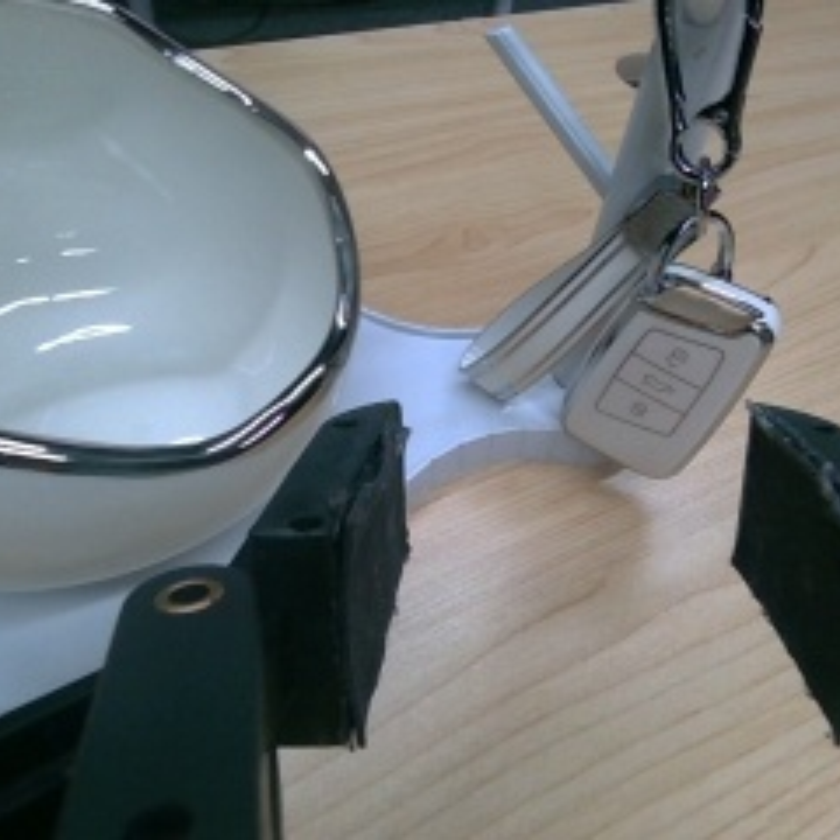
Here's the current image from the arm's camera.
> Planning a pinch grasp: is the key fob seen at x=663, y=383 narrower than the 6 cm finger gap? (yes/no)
Yes.
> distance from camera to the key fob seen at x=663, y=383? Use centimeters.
Estimated at 20.2 cm.
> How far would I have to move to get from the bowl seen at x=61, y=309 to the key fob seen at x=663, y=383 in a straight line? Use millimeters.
165 mm
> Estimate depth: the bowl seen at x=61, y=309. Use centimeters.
Its depth is about 20.7 cm.
